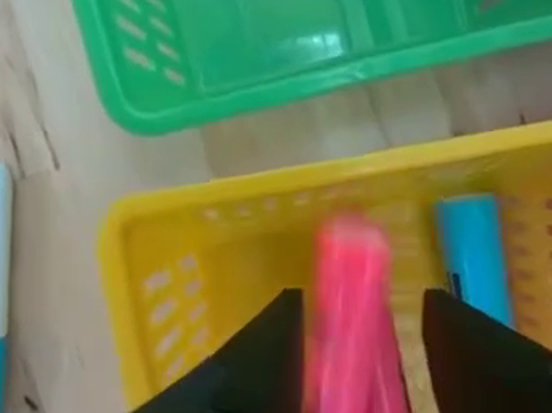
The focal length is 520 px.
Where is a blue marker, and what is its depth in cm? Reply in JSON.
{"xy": [472, 253], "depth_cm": 14.6}
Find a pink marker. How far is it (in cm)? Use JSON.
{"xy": [351, 344], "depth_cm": 10.2}
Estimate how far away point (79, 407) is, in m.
0.162
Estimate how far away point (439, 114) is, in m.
0.165
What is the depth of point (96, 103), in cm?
15.7
